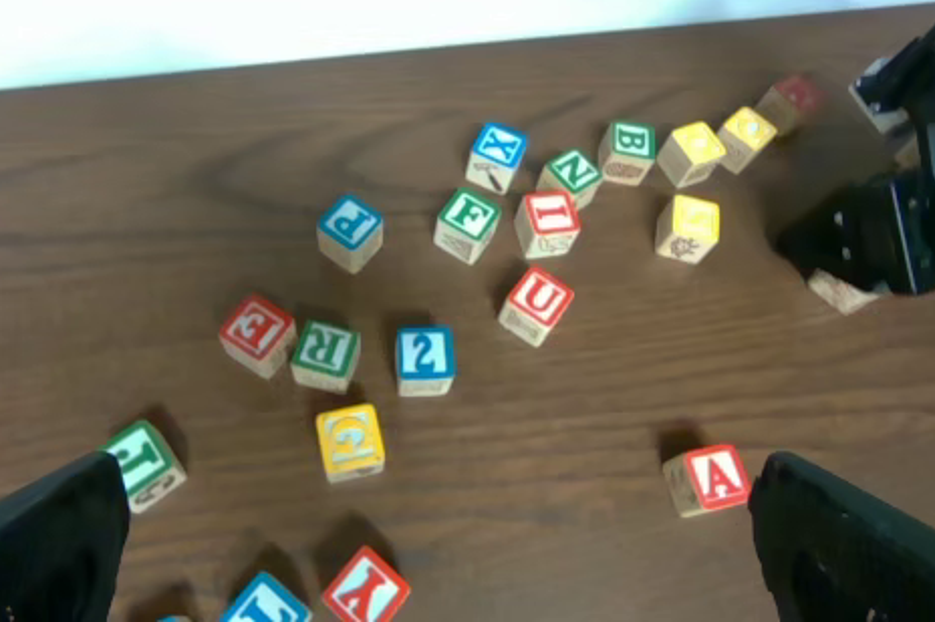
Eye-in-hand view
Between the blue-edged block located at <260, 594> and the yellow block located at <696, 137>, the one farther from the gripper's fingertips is the yellow block.
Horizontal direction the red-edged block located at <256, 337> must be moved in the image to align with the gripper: right.
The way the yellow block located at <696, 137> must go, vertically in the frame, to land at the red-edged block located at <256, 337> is down.
